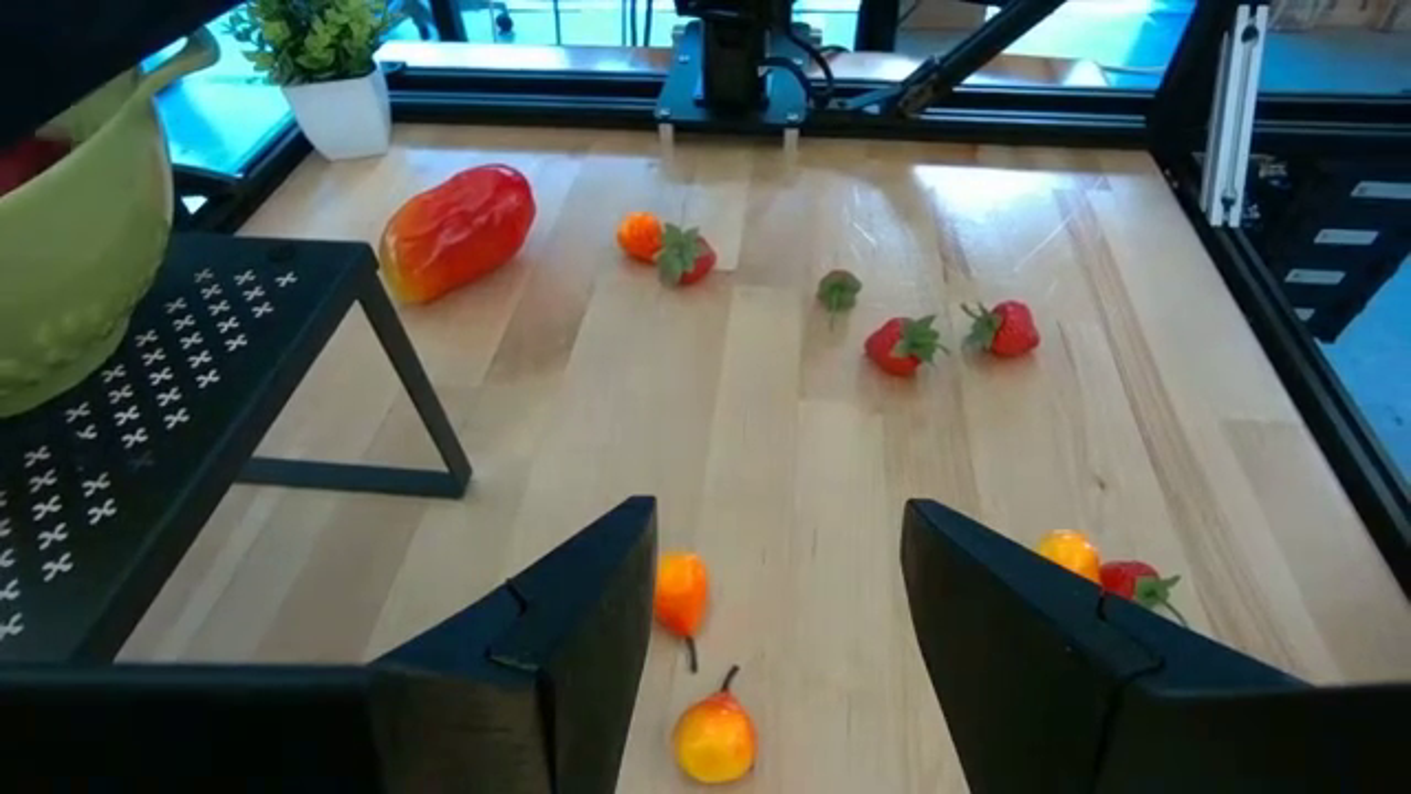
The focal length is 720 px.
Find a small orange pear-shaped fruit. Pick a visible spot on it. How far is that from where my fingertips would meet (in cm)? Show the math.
Where the fingertips would meet: pixel (777, 529), depth ≈ 11.0 cm
Small orange pear-shaped fruit: pixel (713, 737), depth ≈ 26.6 cm
Ahead = object depth − fingertip depth = 26.6 − 11.0 = 15.6 cm
Right of the fingertips ≈ -1.0 cm
Down from the fingertips ≈ 10.5 cm
Distance = √(ahead² + right² + down²) = √(15.6² + (-1.0)² + 10.5²) = 18.8 cm
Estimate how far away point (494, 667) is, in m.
0.058
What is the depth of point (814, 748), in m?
0.286
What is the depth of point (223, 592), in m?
0.337
